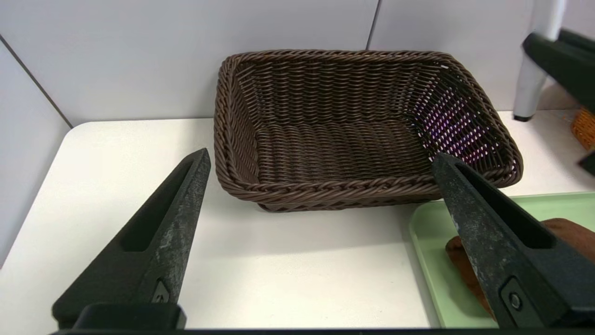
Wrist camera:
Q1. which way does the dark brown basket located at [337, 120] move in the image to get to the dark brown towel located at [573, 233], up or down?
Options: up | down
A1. down

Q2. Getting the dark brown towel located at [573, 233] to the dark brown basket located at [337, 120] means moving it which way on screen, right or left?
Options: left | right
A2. left

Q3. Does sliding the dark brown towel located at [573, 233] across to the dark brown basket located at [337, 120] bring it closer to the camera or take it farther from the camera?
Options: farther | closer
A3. farther

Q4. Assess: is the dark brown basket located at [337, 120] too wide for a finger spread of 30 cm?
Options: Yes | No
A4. No

